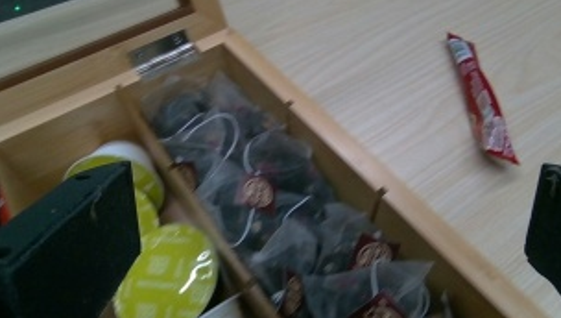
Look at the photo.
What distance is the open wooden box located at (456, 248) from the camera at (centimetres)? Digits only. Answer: 15.8
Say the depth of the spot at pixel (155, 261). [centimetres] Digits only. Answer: 19.5
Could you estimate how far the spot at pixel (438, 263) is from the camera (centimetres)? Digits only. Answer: 16.1
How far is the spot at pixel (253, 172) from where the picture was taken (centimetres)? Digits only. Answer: 20.3
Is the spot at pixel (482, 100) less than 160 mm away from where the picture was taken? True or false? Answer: False.
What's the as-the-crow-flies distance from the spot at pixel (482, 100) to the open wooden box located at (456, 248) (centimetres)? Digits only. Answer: 17.0
